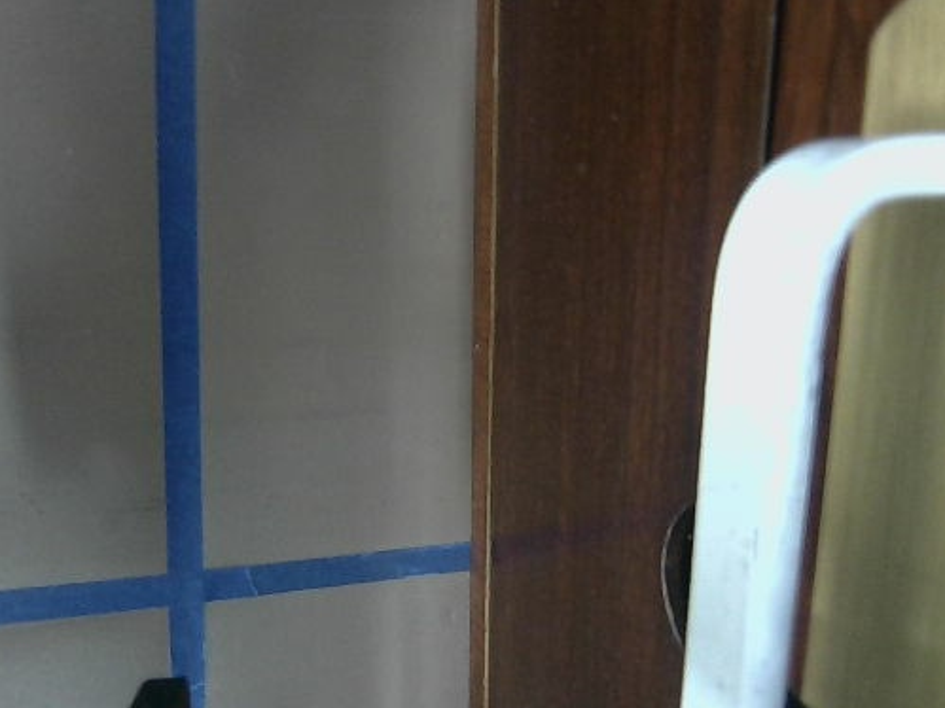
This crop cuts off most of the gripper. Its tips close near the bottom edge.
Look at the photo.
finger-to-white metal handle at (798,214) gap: 3.9 in.
